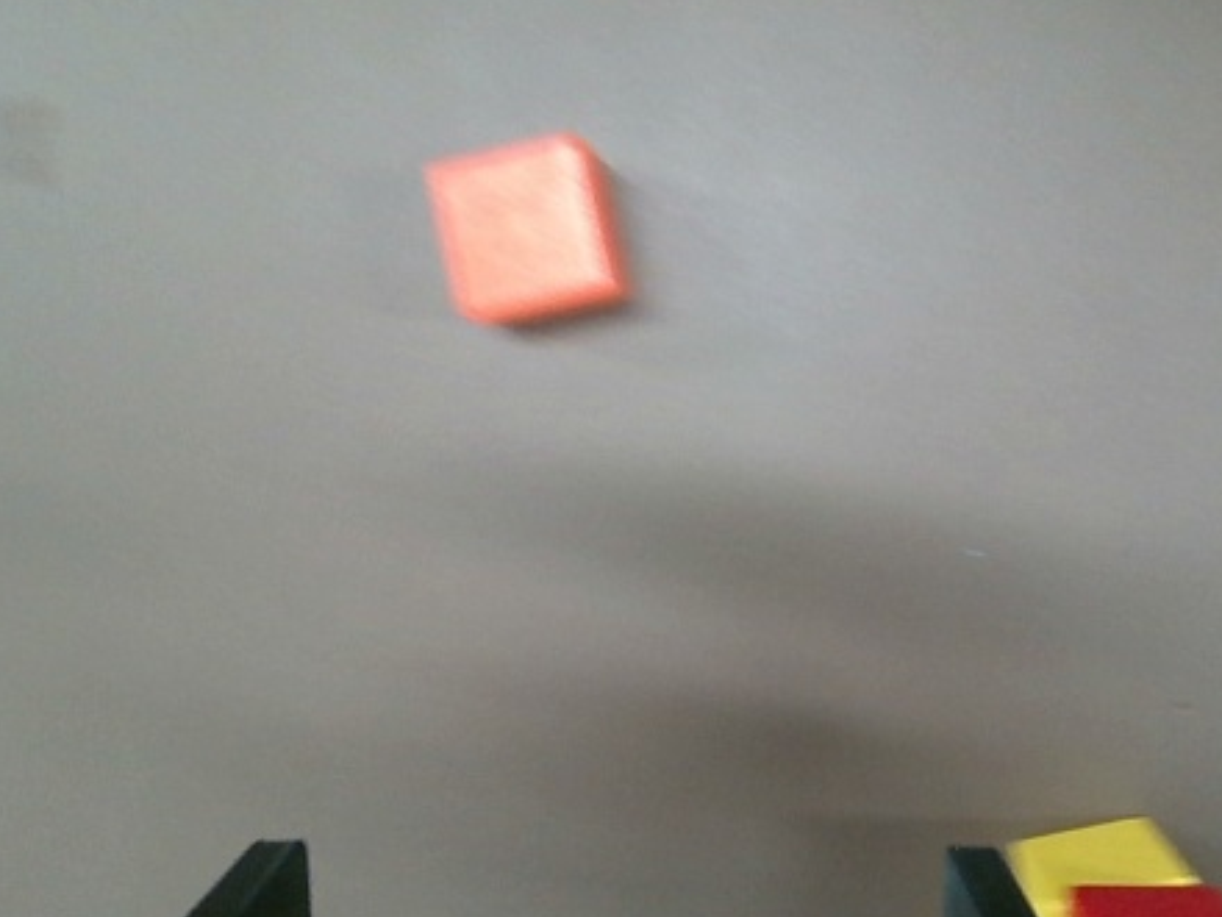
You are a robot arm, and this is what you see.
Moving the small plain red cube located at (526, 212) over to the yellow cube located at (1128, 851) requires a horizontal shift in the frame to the right.
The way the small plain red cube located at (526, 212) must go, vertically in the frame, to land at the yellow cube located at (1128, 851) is down.
